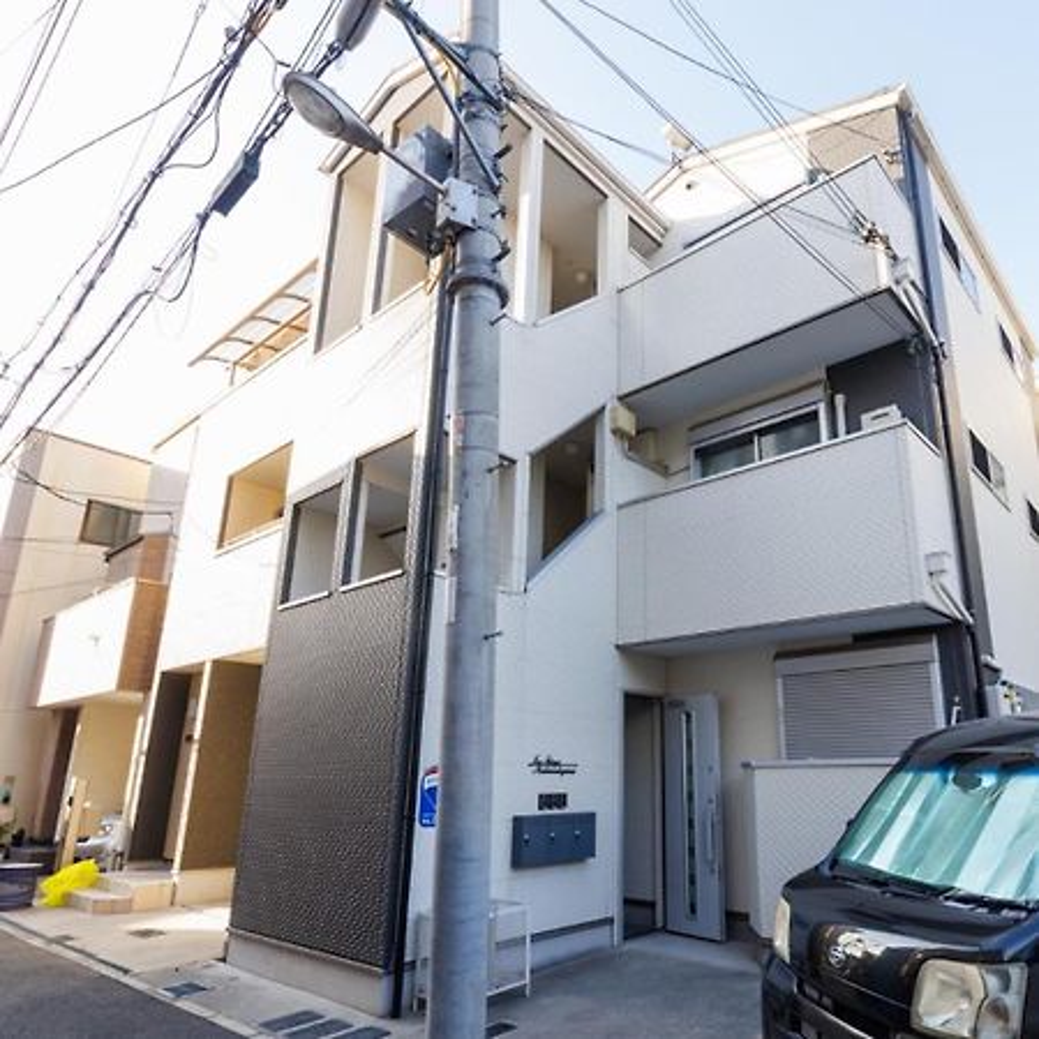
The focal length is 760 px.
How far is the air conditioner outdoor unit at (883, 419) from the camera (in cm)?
720.3
